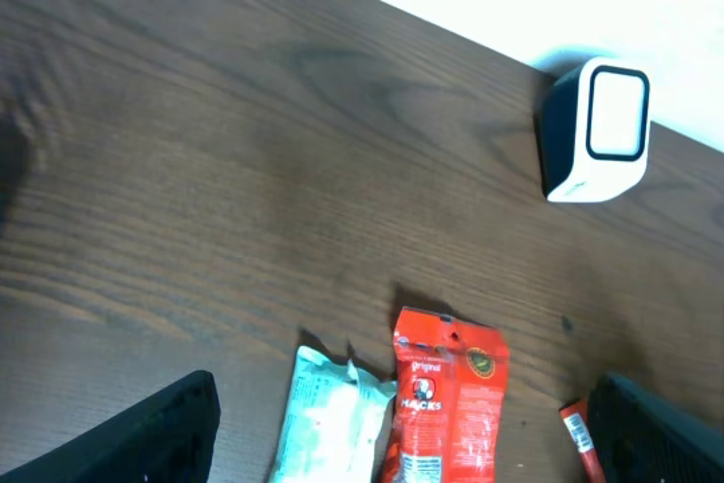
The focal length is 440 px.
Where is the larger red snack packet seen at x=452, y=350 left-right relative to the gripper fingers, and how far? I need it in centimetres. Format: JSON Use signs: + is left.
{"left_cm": -4.3}

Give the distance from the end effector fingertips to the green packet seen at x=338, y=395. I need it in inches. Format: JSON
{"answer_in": 9.4}

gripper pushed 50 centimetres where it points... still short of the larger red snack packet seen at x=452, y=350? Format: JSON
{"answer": false}

